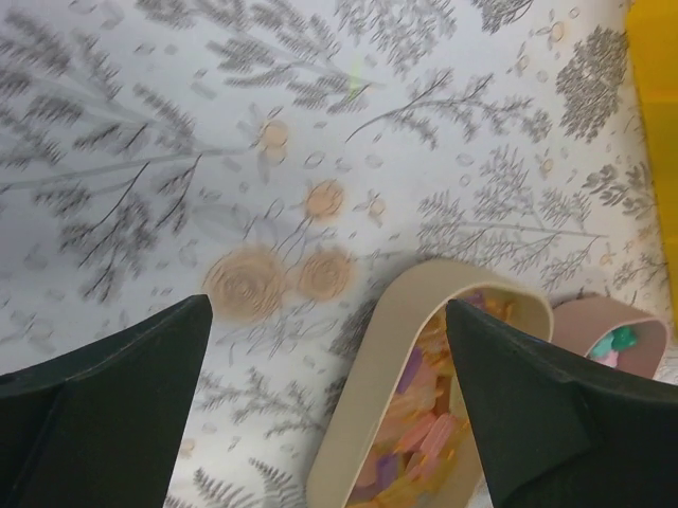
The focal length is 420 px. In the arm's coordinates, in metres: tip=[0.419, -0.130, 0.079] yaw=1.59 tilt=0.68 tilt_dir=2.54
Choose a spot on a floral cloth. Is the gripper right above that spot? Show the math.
Floral cloth: at (267, 156)
Where the gripper would land: (276, 259)
Error right in the picture: about -0.003 m
Error up in the picture: about 0.048 m
Picture right, in the arm's axes = (cos(yaw), sin(yaw)) = (cos(1.59), sin(1.59)) = (-0.019, 1.000)
Picture up, in the arm's axes = (-sin(yaw), cos(yaw)) = (-1.000, -0.019)
Move = error right * picture right + error up * picture up = -0.003 * (-0.019, 1.000) + 0.048 * (-1.000, -0.019) = (-0.048, -0.004) m
Target = tip + move = (0.419, -0.130) + (-0.048, -0.004) = (0.371, -0.134) m
Length of the move = sqrt((-0.048)^2 + (-0.004)^2) = 0.048 m
Lined up (within 0.02 m)? 0.048 >= 0.02, so no
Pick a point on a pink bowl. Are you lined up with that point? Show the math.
Pink bowl: at (583, 322)
Where the gripper would land: (276, 259)
Error right in the picture: about 0.196 m
Error up in the picture: about -0.063 m
Picture right, in the arm's axes = (cos(yaw), sin(yaw)) = (cos(1.59), sin(1.59)) = (-0.019, 1.000)
Picture up, in the arm's axes = (-sin(yaw), cos(yaw)) = (-1.000, -0.019)
Move = error right * picture right + error up * picture up = 0.196 * (-0.019, 1.000) + (-0.063) * (-1.000, -0.019) = (0.059, 0.197) m
Target = tip + move = (0.419, -0.130) + (0.059, 0.197) = (0.478, 0.067) m
Length of the move = sqrt(0.059^2 + 0.197^2) = 0.206 m
Lined up (within 0.02 m)? 0.206 >= 0.02, so no
